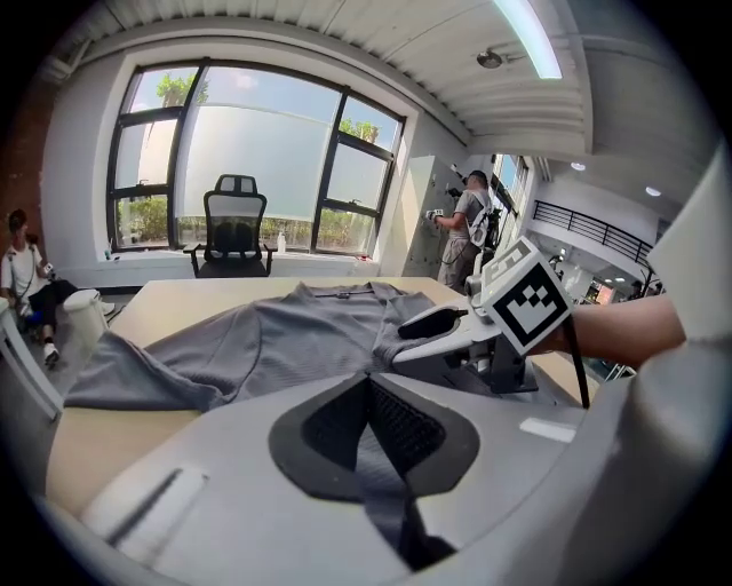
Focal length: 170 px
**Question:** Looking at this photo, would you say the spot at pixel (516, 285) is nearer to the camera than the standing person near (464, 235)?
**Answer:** yes

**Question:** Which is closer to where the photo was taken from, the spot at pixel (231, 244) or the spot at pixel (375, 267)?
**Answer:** The spot at pixel (231, 244) sits closer.

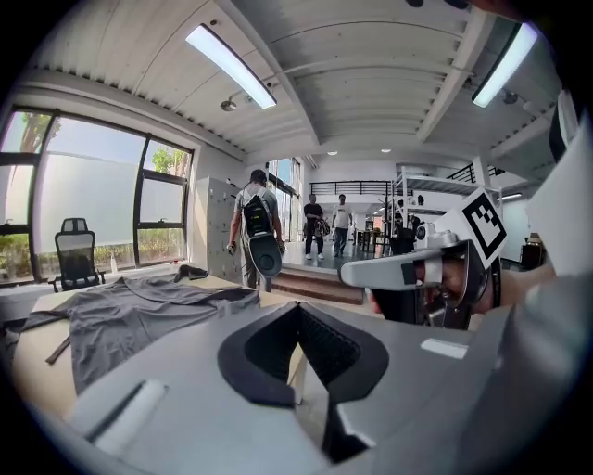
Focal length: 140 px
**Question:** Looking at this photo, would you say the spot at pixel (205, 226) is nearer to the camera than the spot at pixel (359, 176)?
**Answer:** yes

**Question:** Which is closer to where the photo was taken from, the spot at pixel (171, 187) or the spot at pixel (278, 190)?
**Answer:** The spot at pixel (171, 187) sits closer.

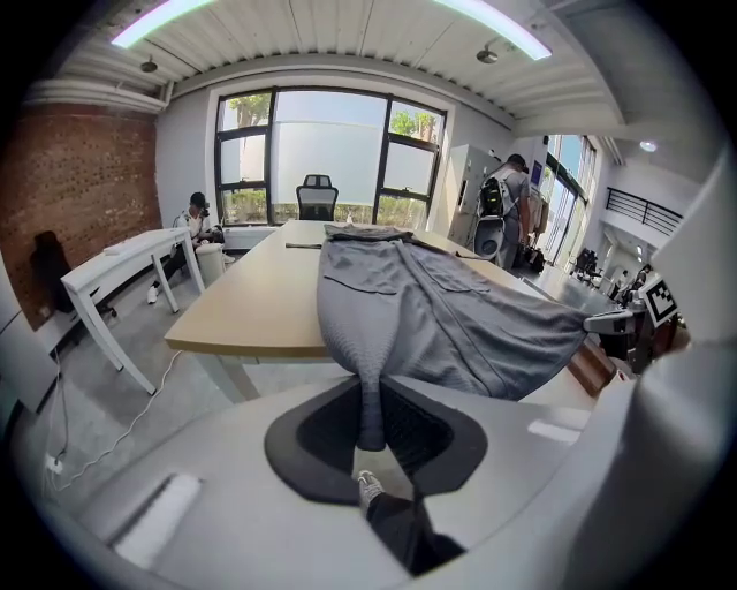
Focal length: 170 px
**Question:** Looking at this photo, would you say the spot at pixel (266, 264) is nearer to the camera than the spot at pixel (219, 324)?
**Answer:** no

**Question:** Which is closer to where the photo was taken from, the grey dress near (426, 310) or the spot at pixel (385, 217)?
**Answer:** The grey dress near (426, 310) sits closer.

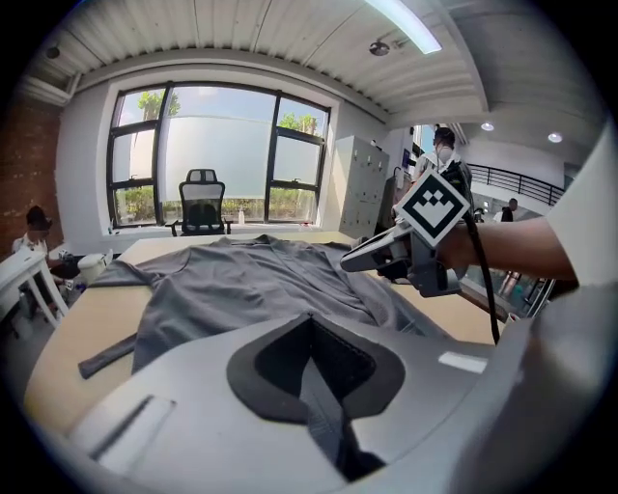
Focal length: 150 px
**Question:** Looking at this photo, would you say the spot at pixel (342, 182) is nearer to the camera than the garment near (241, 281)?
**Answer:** no

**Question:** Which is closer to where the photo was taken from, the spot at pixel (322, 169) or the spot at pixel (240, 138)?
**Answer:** The spot at pixel (240, 138) sits closer.

